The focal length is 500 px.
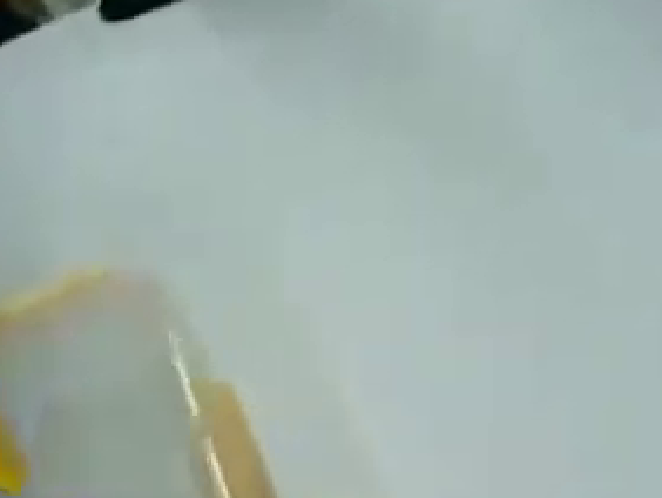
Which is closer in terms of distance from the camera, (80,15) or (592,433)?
(592,433)

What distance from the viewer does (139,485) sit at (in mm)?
180

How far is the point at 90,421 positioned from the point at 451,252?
195 mm

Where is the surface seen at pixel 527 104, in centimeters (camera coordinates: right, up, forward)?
(14.8, 10.2, 33.3)

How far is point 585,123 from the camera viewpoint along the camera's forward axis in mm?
323

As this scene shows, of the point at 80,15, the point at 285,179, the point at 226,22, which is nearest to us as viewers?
the point at 285,179

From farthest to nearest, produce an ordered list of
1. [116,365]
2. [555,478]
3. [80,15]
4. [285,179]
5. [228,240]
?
[80,15], [285,179], [228,240], [116,365], [555,478]

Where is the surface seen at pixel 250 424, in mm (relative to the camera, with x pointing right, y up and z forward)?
(-32, -74, 199)

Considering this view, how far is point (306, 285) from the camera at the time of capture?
0.241 metres

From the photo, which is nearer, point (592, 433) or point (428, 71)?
point (592, 433)

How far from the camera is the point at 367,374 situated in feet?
0.702

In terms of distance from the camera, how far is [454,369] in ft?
0.705

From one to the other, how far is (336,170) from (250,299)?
98mm

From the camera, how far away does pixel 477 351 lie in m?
0.220

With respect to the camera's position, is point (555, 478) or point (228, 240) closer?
point (555, 478)

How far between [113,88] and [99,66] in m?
0.049

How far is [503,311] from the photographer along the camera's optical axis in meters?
0.233

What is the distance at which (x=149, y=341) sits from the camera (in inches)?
8.73

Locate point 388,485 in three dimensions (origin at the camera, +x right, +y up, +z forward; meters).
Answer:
(0.028, -0.092, 0.184)

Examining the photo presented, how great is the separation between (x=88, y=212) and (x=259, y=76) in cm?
16.3

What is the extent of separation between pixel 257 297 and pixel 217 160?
0.103 m

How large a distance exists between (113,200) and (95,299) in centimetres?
7.1

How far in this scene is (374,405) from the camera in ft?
0.673
